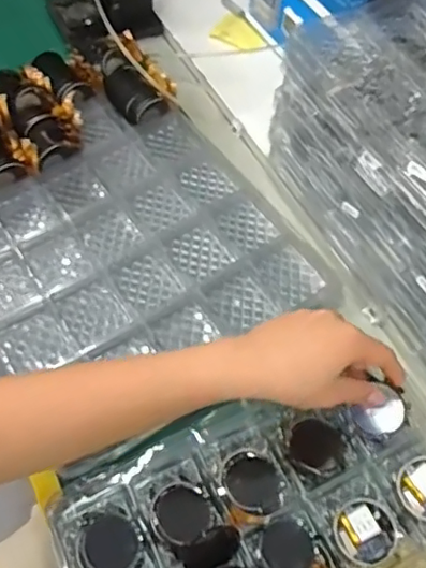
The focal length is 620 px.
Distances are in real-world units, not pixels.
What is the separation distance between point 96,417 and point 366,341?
197 millimetres

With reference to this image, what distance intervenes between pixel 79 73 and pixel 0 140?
13.6 cm

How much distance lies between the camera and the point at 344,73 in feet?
1.838

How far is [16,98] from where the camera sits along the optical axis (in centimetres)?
65.9

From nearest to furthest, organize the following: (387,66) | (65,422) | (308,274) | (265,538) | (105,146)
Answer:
(65,422) → (265,538) → (387,66) → (308,274) → (105,146)

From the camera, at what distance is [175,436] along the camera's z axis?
1.612 ft

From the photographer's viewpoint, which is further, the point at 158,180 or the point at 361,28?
the point at 158,180

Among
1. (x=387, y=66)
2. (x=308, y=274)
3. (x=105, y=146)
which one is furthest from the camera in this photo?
(x=105, y=146)

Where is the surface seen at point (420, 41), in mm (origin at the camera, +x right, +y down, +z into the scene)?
(193, -226, 569)

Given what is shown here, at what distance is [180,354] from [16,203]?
1.007 ft

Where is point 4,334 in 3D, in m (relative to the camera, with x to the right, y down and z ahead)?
(-0.186, 0.045, 0.558)

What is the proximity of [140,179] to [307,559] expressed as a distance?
0.397 metres

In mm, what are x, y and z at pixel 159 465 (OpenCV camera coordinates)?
(-41, 138, 485)

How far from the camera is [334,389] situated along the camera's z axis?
1.488 ft

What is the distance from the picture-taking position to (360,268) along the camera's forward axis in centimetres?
58.2

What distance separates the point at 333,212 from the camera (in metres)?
0.583

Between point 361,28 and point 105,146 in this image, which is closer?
point 361,28

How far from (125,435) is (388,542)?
20.8cm

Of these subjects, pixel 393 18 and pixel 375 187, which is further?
pixel 393 18

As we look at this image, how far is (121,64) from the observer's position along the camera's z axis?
2.314 ft

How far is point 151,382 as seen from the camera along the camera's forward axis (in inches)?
16.49

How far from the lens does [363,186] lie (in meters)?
0.532

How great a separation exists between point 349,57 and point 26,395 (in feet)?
1.316
